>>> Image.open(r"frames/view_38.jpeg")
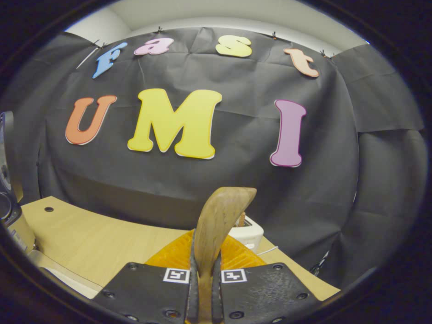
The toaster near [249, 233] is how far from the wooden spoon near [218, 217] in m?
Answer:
Somewhere around 0.294 m.
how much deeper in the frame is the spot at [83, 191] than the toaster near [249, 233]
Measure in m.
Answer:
I'd say 0.166 m.
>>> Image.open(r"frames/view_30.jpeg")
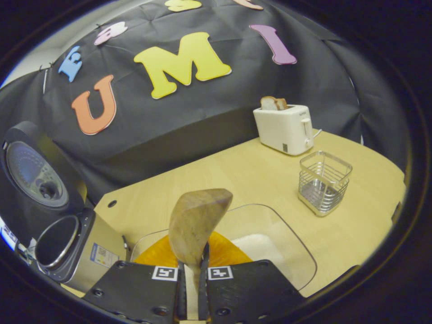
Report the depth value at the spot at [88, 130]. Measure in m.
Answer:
The depth is 0.527 m.
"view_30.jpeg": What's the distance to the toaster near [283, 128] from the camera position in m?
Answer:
I'd say 0.436 m.
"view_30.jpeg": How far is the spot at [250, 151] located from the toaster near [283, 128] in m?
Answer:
Just about 0.190 m.
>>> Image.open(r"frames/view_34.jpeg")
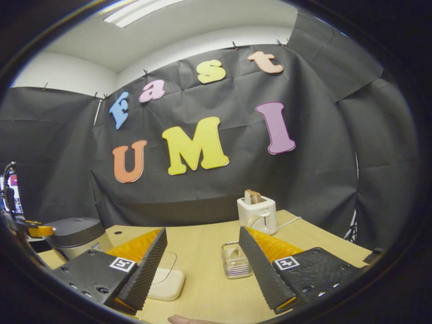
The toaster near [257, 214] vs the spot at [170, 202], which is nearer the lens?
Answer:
The toaster near [257, 214].
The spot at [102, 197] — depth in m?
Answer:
Roughly 0.846 m.
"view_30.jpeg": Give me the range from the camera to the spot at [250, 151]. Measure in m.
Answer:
That's 0.594 m.
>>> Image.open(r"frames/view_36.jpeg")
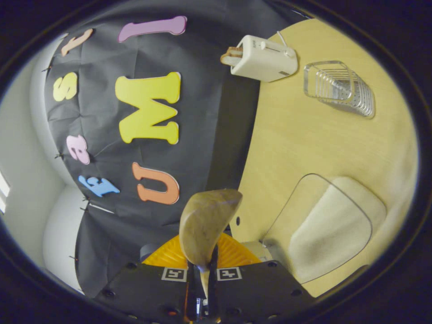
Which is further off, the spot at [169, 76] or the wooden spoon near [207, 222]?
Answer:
The spot at [169, 76] is the more distant one.
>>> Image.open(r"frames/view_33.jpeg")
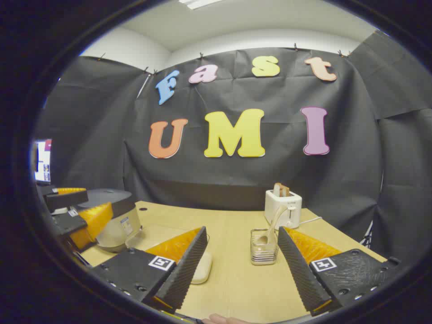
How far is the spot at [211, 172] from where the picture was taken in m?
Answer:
0.844 m or so.
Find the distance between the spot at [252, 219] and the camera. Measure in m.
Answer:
Around 0.649 m.
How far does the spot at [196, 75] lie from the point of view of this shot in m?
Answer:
About 0.959 m.
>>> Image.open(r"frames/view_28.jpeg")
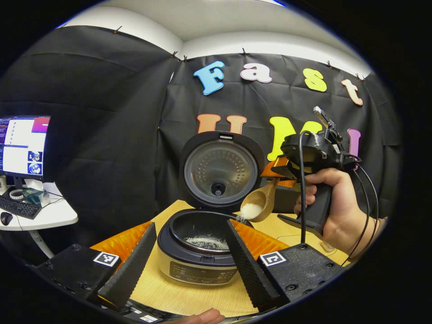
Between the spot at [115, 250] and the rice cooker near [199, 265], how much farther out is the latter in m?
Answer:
The rice cooker near [199, 265] sits 0.097 m further back.
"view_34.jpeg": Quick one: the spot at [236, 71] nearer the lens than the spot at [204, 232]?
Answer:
nope
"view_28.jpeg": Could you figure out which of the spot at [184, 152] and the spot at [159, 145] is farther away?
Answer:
The spot at [159, 145], I'd say.
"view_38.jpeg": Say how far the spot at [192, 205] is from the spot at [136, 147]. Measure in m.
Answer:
I'd say 0.331 m.
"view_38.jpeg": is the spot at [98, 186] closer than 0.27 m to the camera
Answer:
nope
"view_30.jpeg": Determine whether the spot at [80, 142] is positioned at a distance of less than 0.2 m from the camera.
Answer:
nope
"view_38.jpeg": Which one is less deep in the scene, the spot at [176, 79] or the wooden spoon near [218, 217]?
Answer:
The wooden spoon near [218, 217], it seems.
